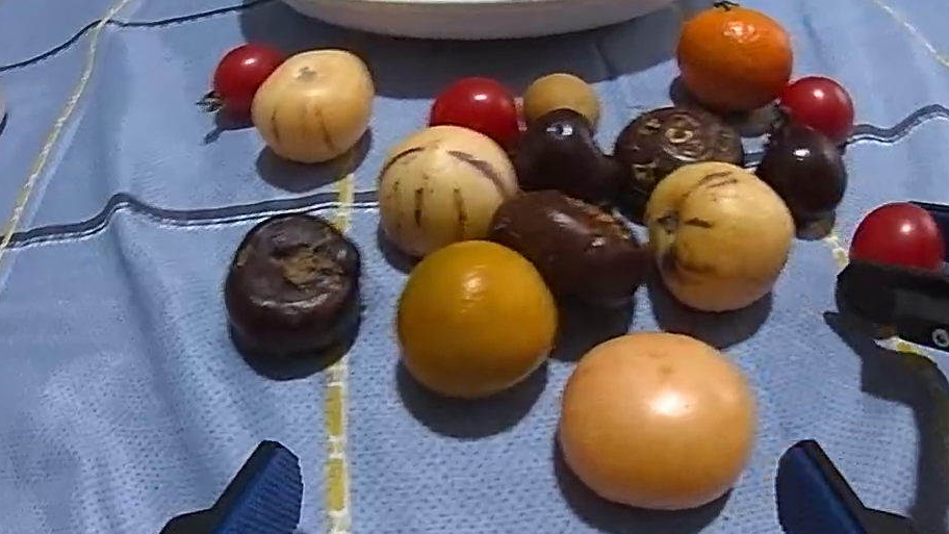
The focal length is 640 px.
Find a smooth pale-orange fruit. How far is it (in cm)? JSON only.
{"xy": [657, 421], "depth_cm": 12.5}
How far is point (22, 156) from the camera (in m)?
0.224
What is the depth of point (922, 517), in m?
0.131
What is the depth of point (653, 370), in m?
0.132
